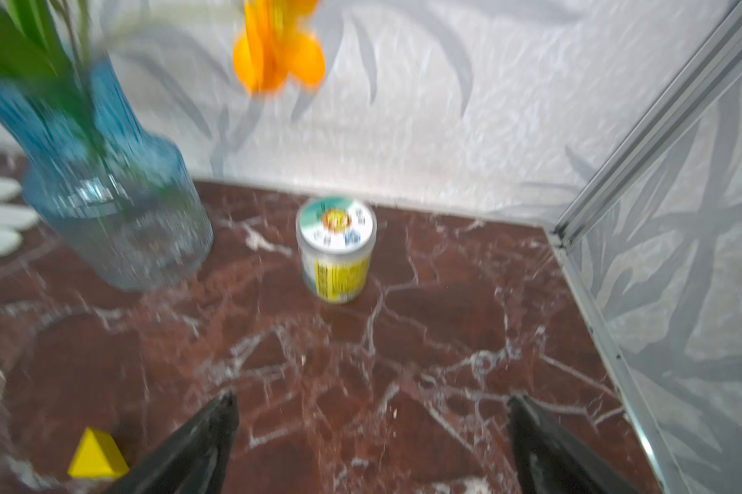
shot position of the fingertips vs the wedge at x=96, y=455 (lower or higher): higher
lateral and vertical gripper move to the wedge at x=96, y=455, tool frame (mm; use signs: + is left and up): 204, -133
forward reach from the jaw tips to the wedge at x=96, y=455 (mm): 55
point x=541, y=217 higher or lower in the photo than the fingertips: higher
